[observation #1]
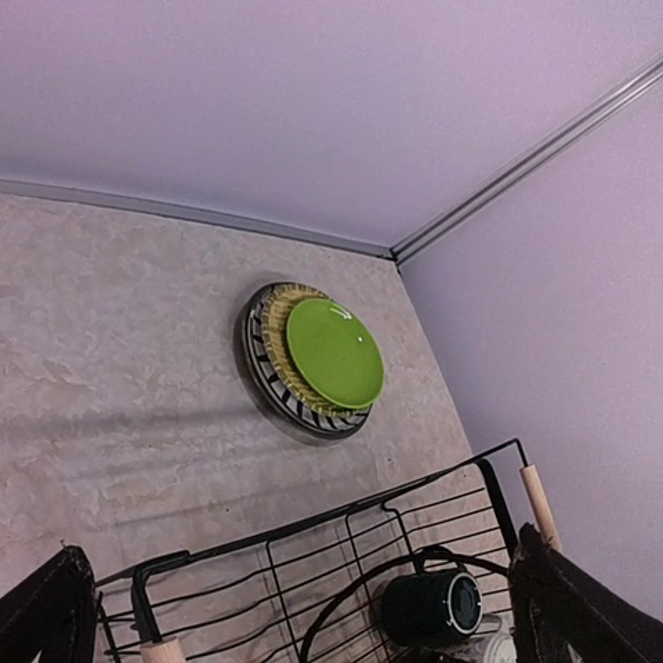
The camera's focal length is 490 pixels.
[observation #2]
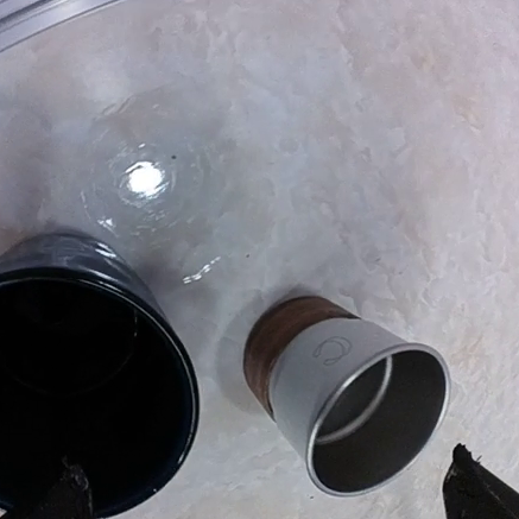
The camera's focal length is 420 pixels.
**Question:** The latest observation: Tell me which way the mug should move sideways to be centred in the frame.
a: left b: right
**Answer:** b

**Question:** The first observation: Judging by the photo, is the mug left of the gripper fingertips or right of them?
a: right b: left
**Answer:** a

